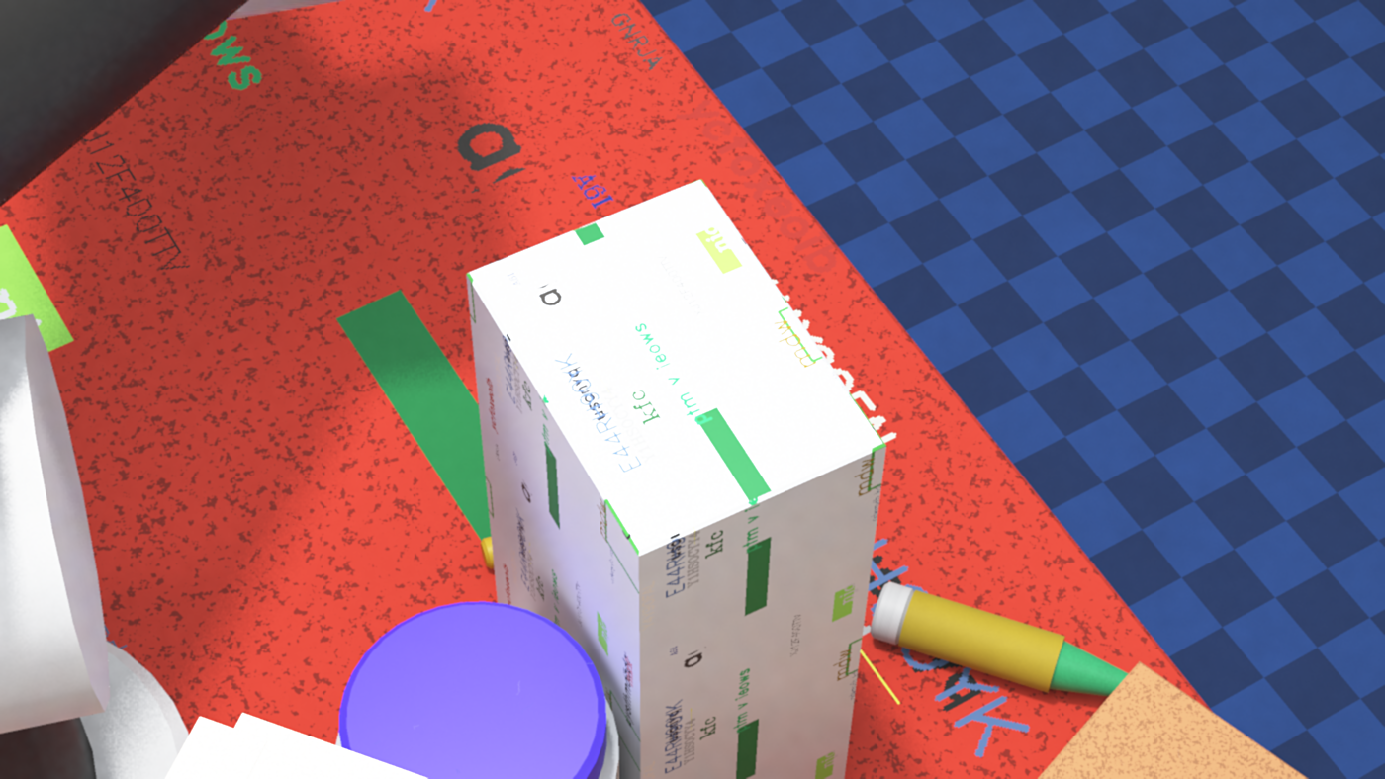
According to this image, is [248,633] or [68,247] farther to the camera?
[68,247]

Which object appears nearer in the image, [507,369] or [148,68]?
[148,68]

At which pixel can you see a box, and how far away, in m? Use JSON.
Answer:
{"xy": [680, 488], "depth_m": 0.577}

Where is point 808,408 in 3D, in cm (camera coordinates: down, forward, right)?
(0.4, 59.0, 2.6)

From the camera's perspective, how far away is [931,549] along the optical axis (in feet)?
2.53

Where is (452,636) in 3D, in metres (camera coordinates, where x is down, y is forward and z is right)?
(0.060, 0.637, -0.058)

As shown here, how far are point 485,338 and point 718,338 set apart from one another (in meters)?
0.06

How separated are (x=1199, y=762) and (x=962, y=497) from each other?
0.13 meters

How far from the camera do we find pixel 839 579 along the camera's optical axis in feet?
2.05

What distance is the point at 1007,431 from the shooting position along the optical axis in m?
1.62

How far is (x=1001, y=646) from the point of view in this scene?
2.407 feet

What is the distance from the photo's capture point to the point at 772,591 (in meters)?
0.61

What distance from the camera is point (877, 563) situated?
767 millimetres

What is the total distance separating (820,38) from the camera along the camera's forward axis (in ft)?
5.93

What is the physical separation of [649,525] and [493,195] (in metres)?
0.29

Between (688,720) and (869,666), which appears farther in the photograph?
(869,666)

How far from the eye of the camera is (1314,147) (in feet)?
5.76

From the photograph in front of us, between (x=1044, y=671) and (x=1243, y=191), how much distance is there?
3.466ft
